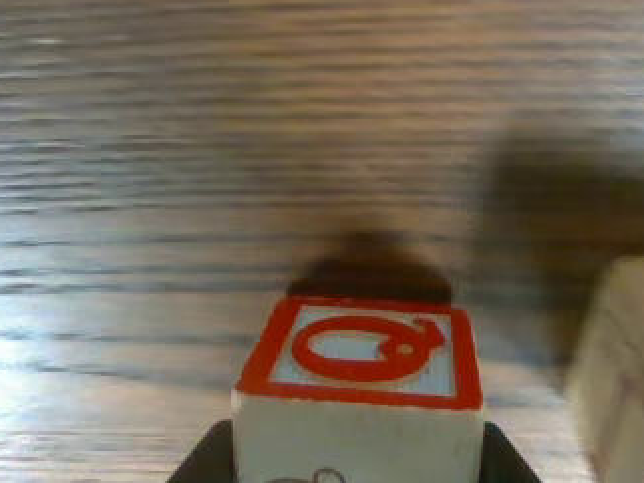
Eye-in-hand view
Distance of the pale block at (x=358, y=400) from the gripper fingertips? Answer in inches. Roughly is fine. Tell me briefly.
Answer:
My estimate: 1 in.
